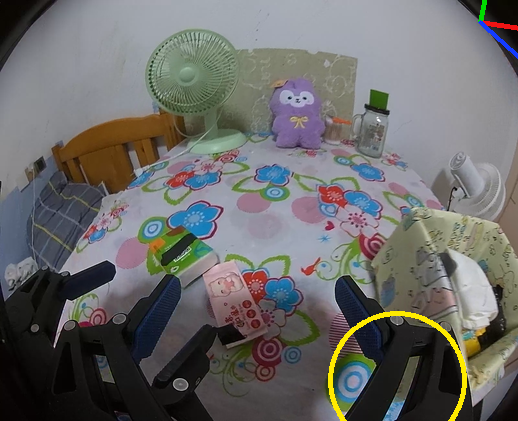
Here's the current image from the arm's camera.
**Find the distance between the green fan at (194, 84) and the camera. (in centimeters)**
About 32.8cm

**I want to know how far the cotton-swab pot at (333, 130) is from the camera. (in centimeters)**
About 48.6cm

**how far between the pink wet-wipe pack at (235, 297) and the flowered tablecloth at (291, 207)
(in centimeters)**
About 16.7cm

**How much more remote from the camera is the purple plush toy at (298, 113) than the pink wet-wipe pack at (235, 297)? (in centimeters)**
About 25.8cm

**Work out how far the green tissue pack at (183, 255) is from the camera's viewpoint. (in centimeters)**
About 20.0cm

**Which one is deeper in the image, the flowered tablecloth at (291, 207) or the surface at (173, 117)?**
The surface at (173, 117)

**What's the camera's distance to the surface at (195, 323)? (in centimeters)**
About 17.0cm

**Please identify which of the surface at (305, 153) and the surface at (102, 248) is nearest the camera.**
The surface at (102, 248)

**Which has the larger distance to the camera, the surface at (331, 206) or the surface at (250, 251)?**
The surface at (331, 206)

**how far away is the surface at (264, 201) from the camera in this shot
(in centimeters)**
About 31.0cm

